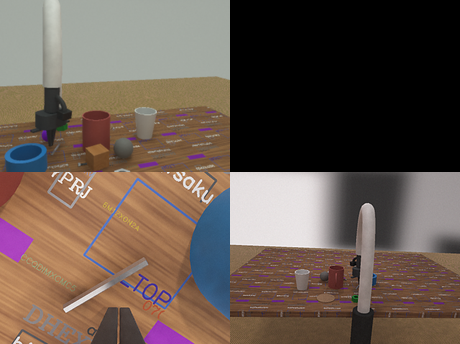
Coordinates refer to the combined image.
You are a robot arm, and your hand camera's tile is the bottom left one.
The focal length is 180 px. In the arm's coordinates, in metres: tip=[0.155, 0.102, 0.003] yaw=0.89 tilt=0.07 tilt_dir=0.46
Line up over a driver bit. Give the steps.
Driver bit: pixel (105, 285)
Spot straight below the gripper: (117, 298)
Offset right in the picture ~ -0.009 m
Offset up in the picture ~ 0.012 m
Picture right, in the arm's axes = (cos(yaw), sin(yaw)) = (cos(0.89), sin(0.89)) = (0.629, 0.777)
Picture up, in the arm's axes = (-sin(yaw), cos(yaw)) = (-0.777, 0.629)
Move = offset right * picture right + offset up * picture up = -0.009 * (0.629, 0.777) + 0.012 * (-0.777, 0.629) = (-0.015, 0.001) m
New position = tip + move = (0.155, 0.102) + (-0.015, 0.001) = (0.140, 0.103) m
Distance to move = sqrt((-0.015)**2 + 0.001**2) = 0.015 m
Lined up to begin with (within 0.02 m)? 0.015 < 0.02, so yes
